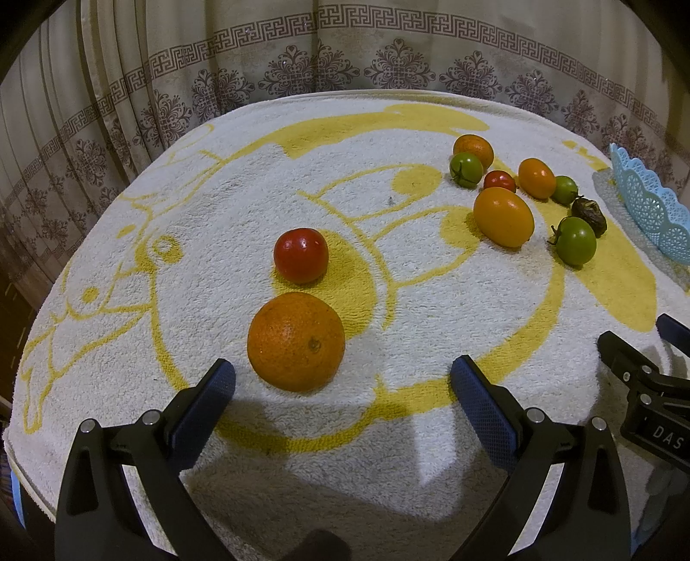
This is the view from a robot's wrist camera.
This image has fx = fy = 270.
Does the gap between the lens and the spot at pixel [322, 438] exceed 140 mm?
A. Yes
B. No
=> B
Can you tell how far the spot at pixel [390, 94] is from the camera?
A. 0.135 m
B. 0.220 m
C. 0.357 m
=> C
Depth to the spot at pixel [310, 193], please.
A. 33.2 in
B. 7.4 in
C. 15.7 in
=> B
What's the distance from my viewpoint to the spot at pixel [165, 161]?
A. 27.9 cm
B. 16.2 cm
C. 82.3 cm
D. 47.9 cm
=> A
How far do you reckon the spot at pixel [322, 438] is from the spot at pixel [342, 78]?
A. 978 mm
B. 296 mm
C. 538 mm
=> C
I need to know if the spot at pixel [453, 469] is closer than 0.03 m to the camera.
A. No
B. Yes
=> A
